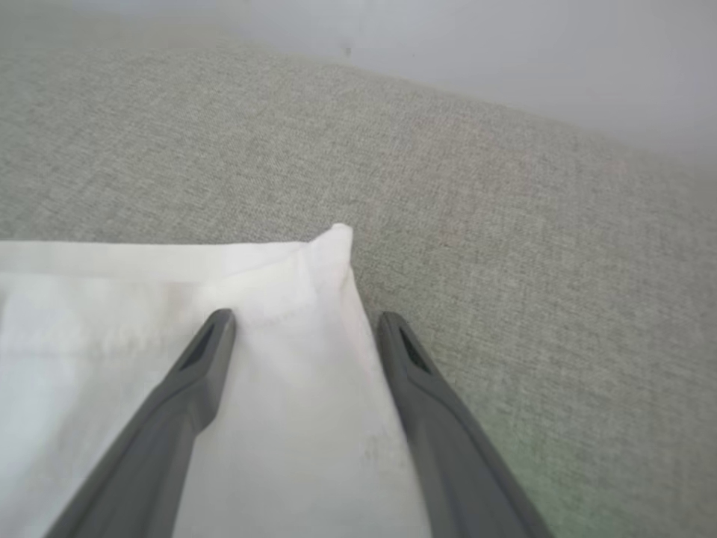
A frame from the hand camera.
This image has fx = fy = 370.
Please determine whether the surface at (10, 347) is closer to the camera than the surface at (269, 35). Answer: Yes.
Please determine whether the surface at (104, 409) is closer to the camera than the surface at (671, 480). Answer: Yes.
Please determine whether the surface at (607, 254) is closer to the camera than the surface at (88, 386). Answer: No.
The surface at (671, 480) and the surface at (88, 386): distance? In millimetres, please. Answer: 167mm.
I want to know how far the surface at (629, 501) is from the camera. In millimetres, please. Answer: 109mm.
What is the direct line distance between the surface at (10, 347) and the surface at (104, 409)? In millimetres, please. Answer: 34mm.
